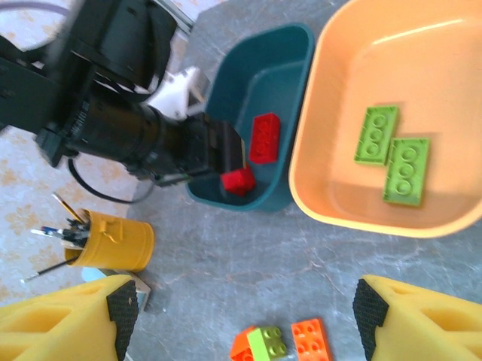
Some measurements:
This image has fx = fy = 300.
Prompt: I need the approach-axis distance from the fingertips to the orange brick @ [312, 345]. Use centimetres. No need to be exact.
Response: Approx. 11 centimetres.

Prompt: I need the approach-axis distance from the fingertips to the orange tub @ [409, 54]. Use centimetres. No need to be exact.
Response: Approx. 27 centimetres.

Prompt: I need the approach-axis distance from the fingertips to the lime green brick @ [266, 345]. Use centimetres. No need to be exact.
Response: Approx. 12 centimetres.

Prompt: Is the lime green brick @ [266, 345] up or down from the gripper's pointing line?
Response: It's down in the gripper's frame.

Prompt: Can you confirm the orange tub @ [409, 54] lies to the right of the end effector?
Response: Yes.

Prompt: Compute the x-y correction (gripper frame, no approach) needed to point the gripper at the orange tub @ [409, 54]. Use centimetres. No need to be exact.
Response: You'd move 18 centimetres right and 5 centimetres up.

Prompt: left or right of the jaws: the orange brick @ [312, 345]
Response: Right.

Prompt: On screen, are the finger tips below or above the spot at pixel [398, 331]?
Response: In the picture, the finger tips are above the spot at pixel [398, 331].

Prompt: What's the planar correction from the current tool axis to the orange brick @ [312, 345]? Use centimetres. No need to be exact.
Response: Shift 7 centimetres right and 20 centimetres down.

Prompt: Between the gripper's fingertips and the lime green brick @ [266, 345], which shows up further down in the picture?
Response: In the picture, the lime green brick @ [266, 345] appears further down.

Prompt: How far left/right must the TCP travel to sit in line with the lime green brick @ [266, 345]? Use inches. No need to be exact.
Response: 1 inch right.

